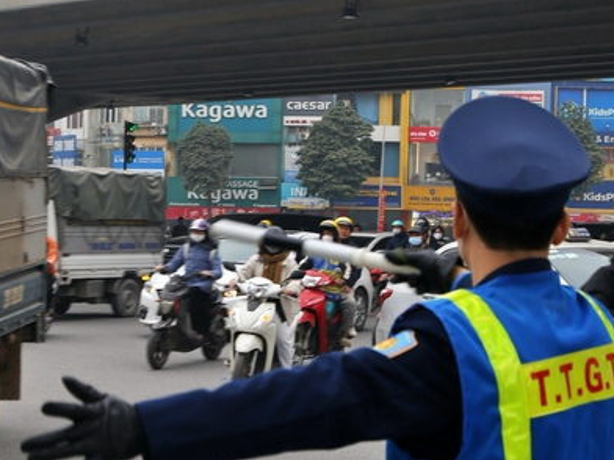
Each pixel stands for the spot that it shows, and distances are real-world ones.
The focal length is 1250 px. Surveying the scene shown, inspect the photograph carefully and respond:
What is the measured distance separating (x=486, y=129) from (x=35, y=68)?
28.7 ft

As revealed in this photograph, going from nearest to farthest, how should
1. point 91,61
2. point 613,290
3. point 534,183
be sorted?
point 534,183
point 613,290
point 91,61

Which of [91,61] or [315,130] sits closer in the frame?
[91,61]

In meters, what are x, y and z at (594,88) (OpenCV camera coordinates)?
(15.57, -7.69, 68.10)

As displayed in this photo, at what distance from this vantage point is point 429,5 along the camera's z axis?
21.2 meters

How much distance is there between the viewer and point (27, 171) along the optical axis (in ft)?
32.6

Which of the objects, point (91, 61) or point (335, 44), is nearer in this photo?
point (335, 44)

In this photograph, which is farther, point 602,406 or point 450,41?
point 450,41

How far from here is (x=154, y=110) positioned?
7518 centimetres

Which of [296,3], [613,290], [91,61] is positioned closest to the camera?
[613,290]

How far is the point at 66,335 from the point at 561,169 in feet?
52.7

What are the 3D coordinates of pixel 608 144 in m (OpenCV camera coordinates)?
(16.32, -4.63, 68.11)

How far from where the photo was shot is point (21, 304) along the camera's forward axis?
32.0ft

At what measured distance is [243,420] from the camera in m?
1.86

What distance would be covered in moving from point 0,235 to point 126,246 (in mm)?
12687

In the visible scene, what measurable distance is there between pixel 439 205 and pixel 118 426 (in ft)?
217

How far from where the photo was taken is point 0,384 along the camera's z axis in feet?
32.2

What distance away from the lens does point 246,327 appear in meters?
11.6

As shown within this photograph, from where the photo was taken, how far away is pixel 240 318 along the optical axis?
460 inches

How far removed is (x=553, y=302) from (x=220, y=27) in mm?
23024

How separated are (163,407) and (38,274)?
868cm

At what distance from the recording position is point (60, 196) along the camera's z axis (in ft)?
67.6

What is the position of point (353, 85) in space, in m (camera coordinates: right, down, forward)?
(1.26, -3.96, 34.20)
